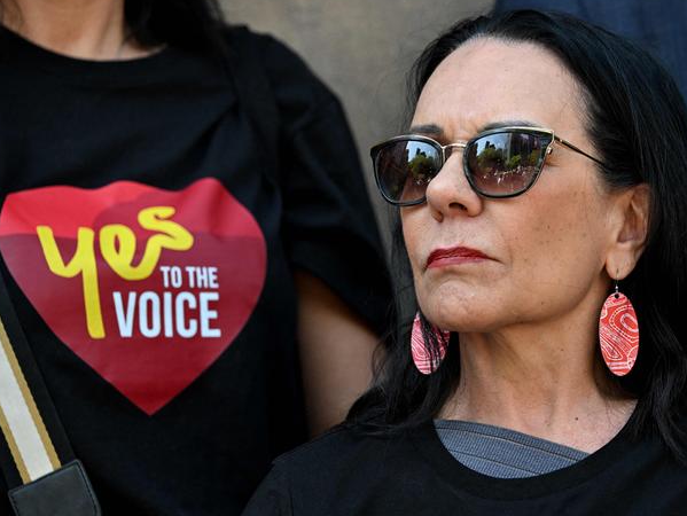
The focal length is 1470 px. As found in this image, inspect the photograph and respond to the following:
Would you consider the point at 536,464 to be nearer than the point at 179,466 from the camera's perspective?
Yes

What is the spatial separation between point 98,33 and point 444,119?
3.05ft

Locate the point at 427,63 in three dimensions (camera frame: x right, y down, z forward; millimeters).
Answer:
(156, -361, 2739)

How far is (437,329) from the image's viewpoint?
259 centimetres

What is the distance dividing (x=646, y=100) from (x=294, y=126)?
88cm

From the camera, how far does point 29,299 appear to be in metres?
2.69

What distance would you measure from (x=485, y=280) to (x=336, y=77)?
5.48 feet

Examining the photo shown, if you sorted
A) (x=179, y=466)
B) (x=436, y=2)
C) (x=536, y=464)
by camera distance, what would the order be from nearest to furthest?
(x=536, y=464), (x=179, y=466), (x=436, y=2)

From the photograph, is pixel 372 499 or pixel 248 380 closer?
pixel 372 499

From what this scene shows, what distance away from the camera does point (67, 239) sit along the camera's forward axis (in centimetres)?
275

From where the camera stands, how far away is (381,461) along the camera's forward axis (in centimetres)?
245

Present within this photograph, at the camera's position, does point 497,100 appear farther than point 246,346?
No

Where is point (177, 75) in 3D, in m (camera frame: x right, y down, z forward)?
(-0.34, -0.38, 3.05)

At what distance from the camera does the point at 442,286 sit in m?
2.36

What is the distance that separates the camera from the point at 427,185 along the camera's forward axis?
7.96 feet

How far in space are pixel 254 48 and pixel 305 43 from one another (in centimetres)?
76

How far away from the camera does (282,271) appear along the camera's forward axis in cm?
296

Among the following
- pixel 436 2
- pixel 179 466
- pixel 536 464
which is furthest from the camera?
pixel 436 2

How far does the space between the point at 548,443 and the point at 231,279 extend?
77cm

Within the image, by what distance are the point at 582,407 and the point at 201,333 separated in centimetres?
77

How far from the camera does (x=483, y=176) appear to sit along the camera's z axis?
2337 mm

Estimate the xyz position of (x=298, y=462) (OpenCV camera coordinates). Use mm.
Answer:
(-76, 350, 2515)

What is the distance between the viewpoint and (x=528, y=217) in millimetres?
2342
